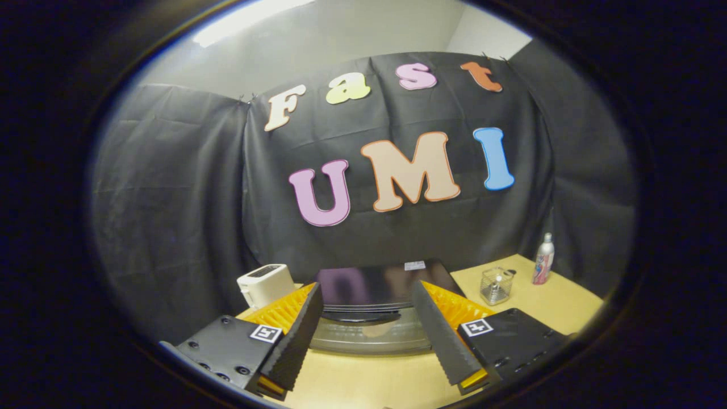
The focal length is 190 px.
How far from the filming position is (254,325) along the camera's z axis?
0.062m

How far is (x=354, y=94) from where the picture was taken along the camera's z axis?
75.4 cm

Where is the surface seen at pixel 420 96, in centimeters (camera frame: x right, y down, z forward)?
(24.0, -60.8, 67.1)

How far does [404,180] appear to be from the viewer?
0.706 meters

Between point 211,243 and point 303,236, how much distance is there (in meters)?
0.495

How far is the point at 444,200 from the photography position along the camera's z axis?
0.684 meters

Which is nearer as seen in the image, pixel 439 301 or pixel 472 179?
pixel 439 301

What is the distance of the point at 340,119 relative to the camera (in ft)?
2.517

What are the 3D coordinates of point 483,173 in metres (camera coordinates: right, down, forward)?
(0.472, -0.180, 0.642)

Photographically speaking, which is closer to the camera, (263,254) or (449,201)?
(449,201)

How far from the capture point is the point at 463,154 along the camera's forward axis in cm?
65.2

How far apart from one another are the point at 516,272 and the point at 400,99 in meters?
0.960

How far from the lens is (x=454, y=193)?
2.205ft

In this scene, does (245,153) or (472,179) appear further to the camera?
(245,153)

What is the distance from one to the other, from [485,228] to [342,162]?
2.241 ft

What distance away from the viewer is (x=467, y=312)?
8.3 centimetres

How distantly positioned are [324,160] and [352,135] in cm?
18.0
